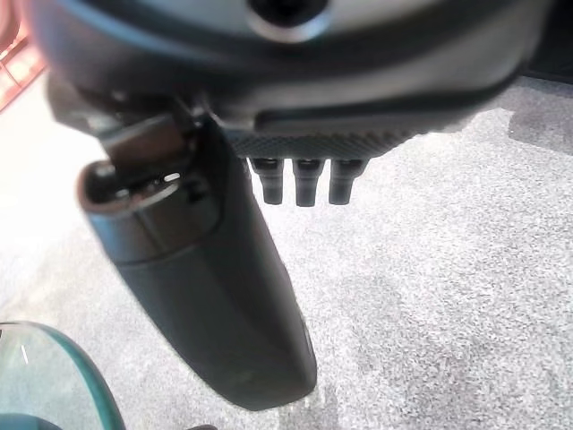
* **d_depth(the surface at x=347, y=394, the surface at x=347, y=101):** 354mm
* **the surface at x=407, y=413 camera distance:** 374mm
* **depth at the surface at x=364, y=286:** 472mm
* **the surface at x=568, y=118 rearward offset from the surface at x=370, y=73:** 428mm
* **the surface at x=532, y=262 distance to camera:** 396mm
